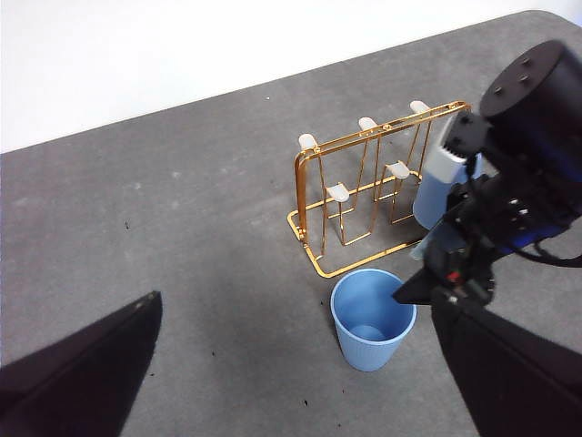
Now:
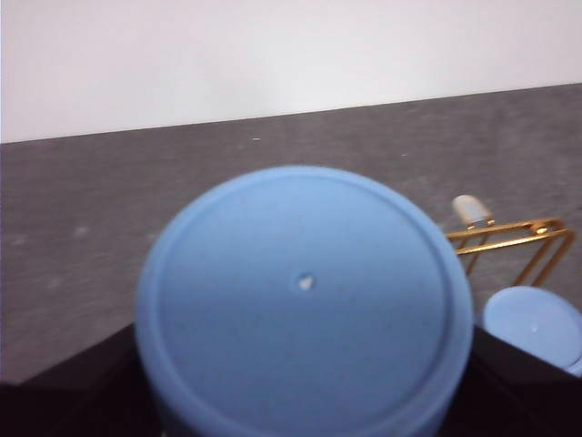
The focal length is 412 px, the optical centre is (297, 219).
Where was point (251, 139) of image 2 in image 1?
[265, 99]
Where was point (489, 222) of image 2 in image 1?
[430, 110]
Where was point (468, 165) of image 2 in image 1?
[420, 91]
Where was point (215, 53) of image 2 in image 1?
[231, 39]
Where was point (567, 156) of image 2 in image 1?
[486, 74]
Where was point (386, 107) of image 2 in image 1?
[356, 60]
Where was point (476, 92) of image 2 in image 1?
[418, 38]
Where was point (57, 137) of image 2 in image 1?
[125, 119]
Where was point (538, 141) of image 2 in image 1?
[466, 67]
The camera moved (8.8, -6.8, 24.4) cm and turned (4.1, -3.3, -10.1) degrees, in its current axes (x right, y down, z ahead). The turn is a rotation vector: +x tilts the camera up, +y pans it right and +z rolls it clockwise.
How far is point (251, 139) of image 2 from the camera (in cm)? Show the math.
Match in image 1: (265, 99)
Lens distortion: small
With the camera's turn undone = (265, 99) rotated by (-4.1, 3.3, 10.1) degrees = (308, 129)
Disparity in x = 308 - 251 = 57 px
Pixels from centre = 308 - 297 = 11 px
Depth = (focal length * move right - pixels from centre * move ahead) / disparity = (412 * 8.8 - 11 * 24.4) / 57 = (3625.6 - 268.4) / 57 = 3357.2 / 57 = 58.9 cm
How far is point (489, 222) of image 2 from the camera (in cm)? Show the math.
Match in image 1: (430, 110)
Lens distortion: small
With the camera's turn undone = (430, 110) rotated by (-4.1, 3.3, 10.1) degrees = (469, 166)
Disparity in y = 166 - 222 = -56 px
Pixels from centre = 166 - 219 = -53 px
Depth = (focal length * move down - pixels from centre * move ahead) / disparity = (412 * (-6.8) - (-53) * 24.4) / (-56) = (-2801.6 - (-1293.2)) / (-56) = -1508.4 / (-56) = 26.9 cm
